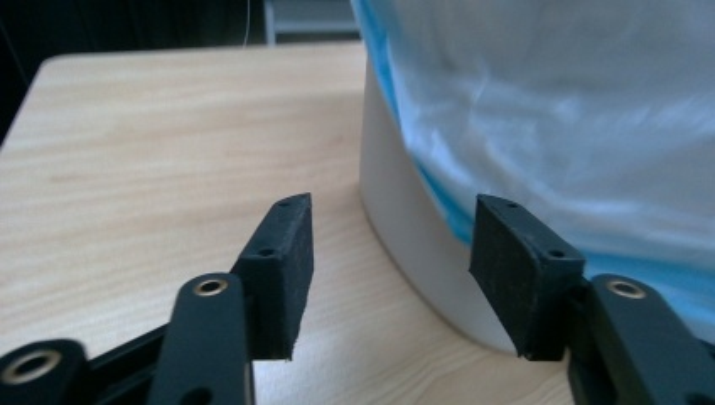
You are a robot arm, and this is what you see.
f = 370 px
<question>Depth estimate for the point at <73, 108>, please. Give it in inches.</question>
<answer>13 inches.</answer>
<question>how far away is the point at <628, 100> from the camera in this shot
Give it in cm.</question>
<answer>9 centimeters.</answer>
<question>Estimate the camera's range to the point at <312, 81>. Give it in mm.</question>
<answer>408 millimeters.</answer>
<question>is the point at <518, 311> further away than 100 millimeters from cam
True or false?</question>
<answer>False.</answer>
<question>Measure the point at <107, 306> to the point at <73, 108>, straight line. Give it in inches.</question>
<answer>9 inches.</answer>
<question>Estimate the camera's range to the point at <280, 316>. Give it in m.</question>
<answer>0.07 meters.</answer>
